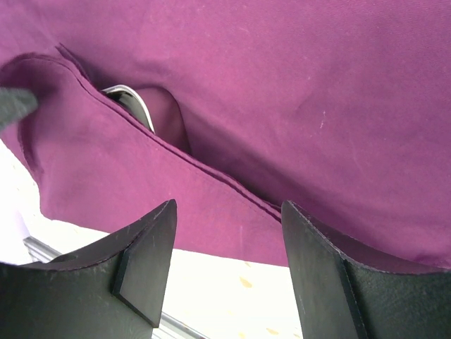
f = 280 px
1. Forward gap along the gripper's axis between gripper tips and the purple cloth seen at (313, 102), in meters?
0.085
2. Is the purple cloth seen at (313, 102) right of the gripper or left of it?
right
